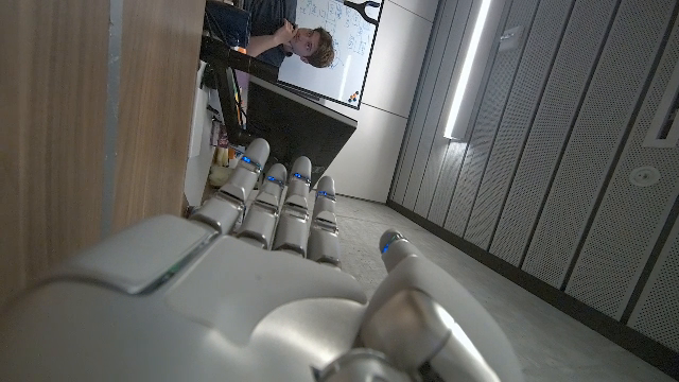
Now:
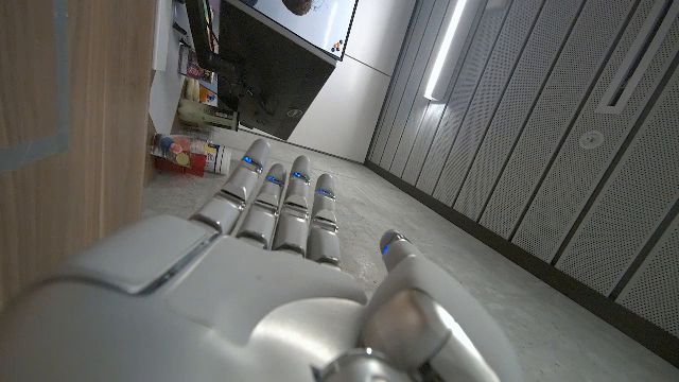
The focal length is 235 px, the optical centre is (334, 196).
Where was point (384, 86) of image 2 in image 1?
[401, 127]
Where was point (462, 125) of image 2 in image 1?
[488, 162]
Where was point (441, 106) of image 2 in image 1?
[463, 145]
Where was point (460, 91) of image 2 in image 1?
[482, 129]
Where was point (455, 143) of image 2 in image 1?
[483, 181]
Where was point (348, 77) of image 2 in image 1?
[365, 123]
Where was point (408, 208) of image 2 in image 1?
[439, 253]
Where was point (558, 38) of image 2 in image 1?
[583, 73]
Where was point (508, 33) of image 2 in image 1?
[526, 71]
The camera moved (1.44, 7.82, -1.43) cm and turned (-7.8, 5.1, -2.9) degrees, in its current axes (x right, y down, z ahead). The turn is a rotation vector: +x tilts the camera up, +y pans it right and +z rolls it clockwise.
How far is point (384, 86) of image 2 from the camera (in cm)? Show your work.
Match in image 1: (401, 127)
Lens distortion: small, but non-square pixels can throw off triangulation
Estimated depth ≈ 240.4 cm
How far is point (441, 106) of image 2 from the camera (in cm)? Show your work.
Match in image 1: (463, 145)
Lens distortion: small, but non-square pixels can throw off triangulation
Estimated depth ≈ 177.2 cm
